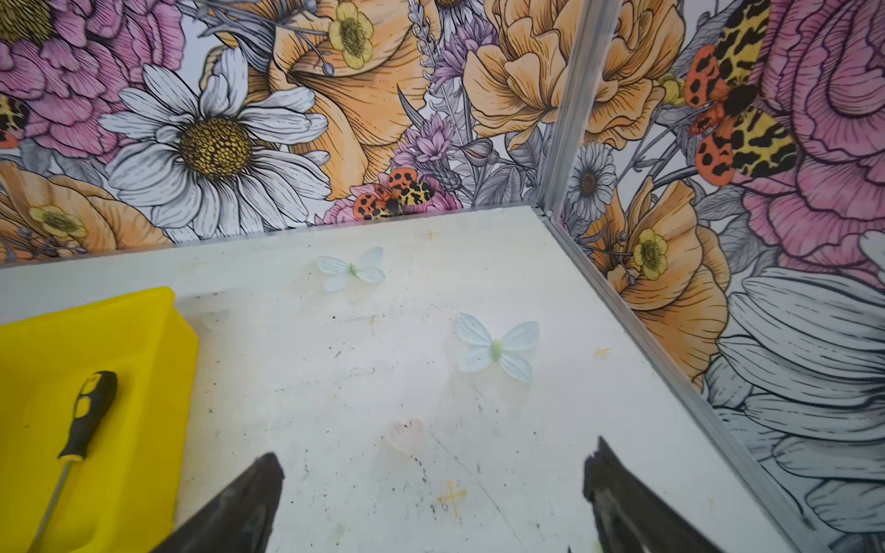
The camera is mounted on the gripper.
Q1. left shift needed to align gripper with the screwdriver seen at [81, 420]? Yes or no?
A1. Yes

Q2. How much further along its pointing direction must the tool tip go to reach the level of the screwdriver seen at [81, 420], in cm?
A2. ~14.7 cm

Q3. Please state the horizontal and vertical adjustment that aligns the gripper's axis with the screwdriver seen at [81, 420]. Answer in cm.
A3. 32.7 cm left, then 14.3 cm down

